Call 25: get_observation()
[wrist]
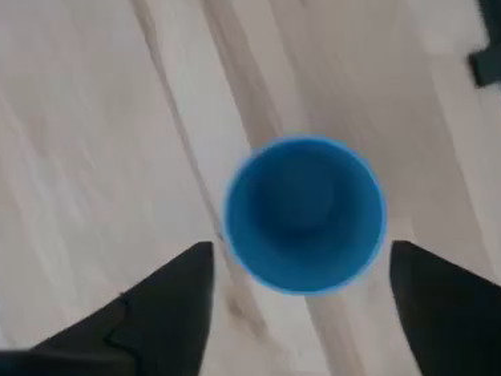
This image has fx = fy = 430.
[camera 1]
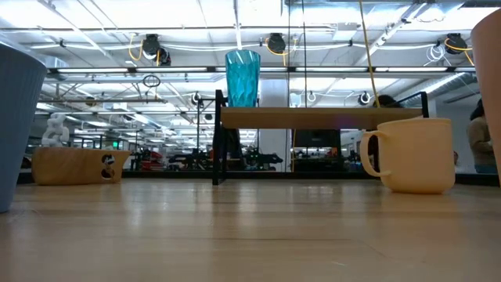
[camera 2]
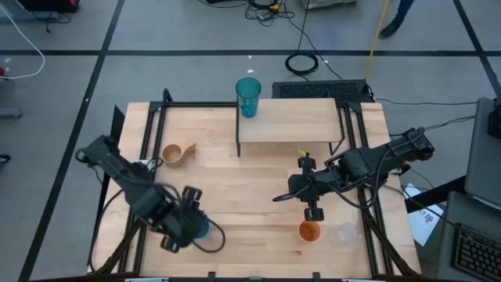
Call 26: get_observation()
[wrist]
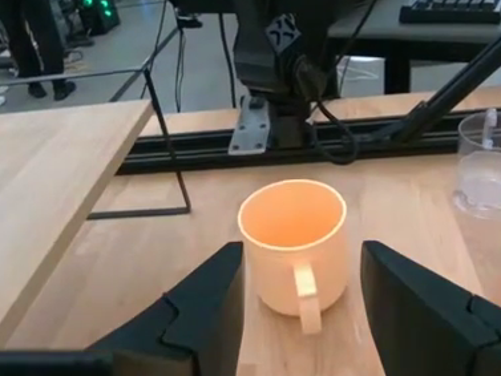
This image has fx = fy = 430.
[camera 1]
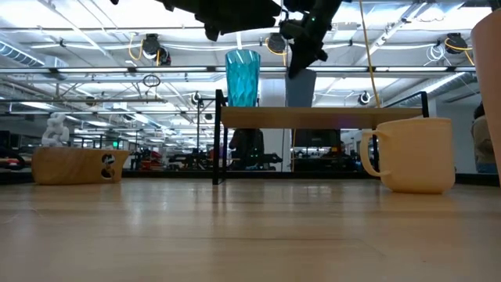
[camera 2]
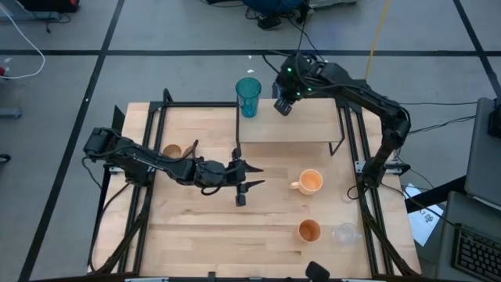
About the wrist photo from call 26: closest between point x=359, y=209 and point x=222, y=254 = point x=222, y=254
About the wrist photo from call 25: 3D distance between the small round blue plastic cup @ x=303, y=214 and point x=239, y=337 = 0.109 meters
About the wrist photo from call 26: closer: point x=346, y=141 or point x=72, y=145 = point x=72, y=145
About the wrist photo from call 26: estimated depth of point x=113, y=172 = 0.343 meters
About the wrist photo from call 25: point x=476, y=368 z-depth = 0.070 meters
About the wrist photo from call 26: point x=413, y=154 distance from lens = 0.530 meters
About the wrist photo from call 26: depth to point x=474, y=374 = 0.058 meters
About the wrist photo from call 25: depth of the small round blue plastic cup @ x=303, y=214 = 0.324 meters
